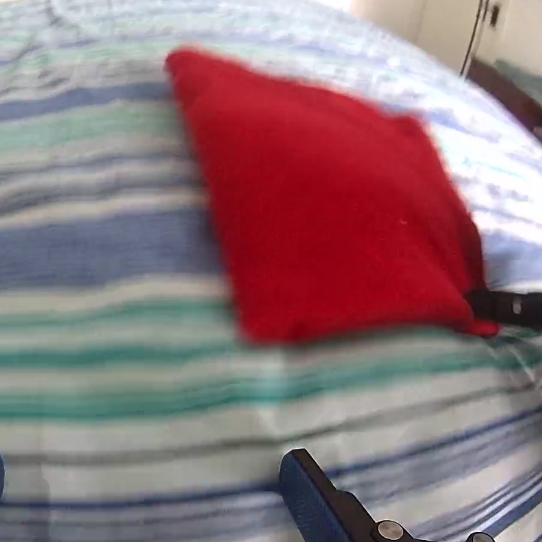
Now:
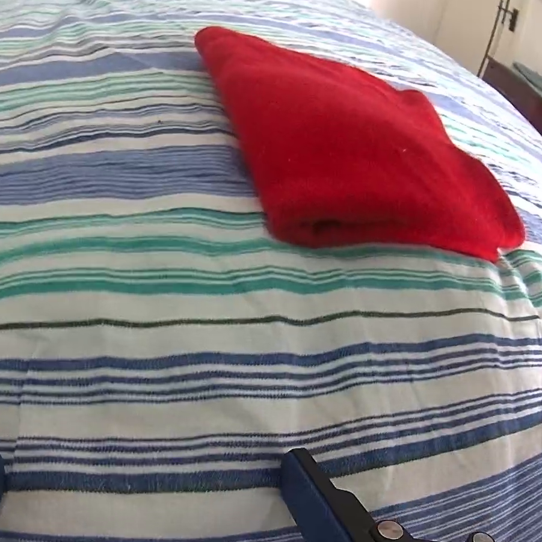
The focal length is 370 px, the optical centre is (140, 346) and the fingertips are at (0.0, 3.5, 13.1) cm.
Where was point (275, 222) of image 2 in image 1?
[244, 328]
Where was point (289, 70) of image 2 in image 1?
[267, 105]
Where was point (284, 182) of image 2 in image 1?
[257, 274]
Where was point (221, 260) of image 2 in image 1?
[180, 373]
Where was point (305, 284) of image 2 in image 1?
[276, 397]
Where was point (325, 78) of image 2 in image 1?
[307, 112]
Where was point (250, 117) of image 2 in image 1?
[223, 177]
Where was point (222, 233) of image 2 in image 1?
[182, 335]
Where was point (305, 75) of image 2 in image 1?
[285, 111]
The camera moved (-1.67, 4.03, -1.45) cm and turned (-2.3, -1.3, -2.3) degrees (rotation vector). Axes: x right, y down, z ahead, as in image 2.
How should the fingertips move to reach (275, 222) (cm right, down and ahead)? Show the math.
Same point in image 1: (244, 328)
Lens distortion: too large to triangulate
Depth by eye ≈ 15.3 cm
Right of the camera ≈ 6.1 cm
Down from the camera ≈ -5.6 cm
From the fingertips = (right, down, depth) − fingertips = (6.1, -5.6, 15.3) − (0.0, 3.5, 13.1) = (6.1, -9.1, 2.2) cm
Is that point where the fingertips would close? no
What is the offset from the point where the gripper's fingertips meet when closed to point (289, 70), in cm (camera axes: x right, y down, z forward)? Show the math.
Same point in image 1: (267, 105)
Lens distortion: too large to triangulate
Depth by eye ≈ 19.4 cm
Right of the camera ≈ 10.7 cm
Down from the camera ≈ -19.8 cm
From the fingertips = (right, down, depth) − fingertips = (10.7, -19.8, 19.4) − (0.0, 3.5, 13.1) = (10.7, -23.3, 6.3) cm
Is that point where the fingertips would close? no
